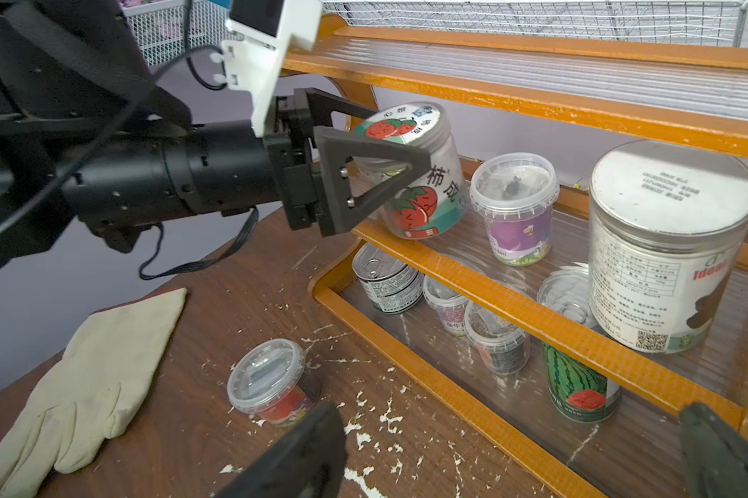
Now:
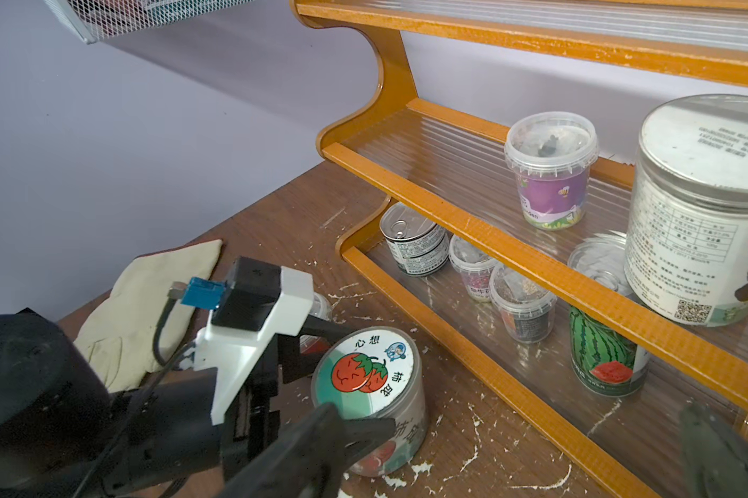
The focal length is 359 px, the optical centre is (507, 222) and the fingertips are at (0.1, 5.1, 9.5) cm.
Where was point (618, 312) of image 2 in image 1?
[584, 345]
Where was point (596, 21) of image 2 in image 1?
[548, 74]
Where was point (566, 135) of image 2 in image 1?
[528, 175]
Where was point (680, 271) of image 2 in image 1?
[635, 305]
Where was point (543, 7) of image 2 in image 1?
[500, 58]
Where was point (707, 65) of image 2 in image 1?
[641, 124]
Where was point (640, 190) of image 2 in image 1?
[594, 231]
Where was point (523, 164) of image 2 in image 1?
[487, 207]
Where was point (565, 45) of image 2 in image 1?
[517, 103]
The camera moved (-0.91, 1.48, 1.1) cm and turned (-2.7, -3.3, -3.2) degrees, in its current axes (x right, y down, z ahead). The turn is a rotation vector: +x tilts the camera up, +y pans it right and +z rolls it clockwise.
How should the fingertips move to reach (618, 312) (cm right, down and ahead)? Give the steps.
Same point in image 1: (584, 345)
Lens distortion: small, but non-square pixels can throw off triangulation
Estimated depth ≈ 22.4 cm
Right of the camera ≈ 6.9 cm
Down from the camera ≈ 5.2 cm
From the fingertips = (right, down, depth) - fingertips = (6.9, 5.2, 22.4) - (0.1, 5.1, 9.5) = (6.8, 0.1, 12.9) cm
Between the fingers? no
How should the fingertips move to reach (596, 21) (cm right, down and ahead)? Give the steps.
Same point in image 1: (548, 74)
Lens distortion: small, but non-square pixels can throw off triangulation
Estimated depth ≈ 21.7 cm
Right of the camera ≈ 5.4 cm
Down from the camera ≈ -11.3 cm
From the fingertips = (right, down, depth) - fingertips = (5.4, -11.3, 21.7) - (0.1, 5.1, 9.5) = (5.3, -16.4, 12.2) cm
Between the fingers? no
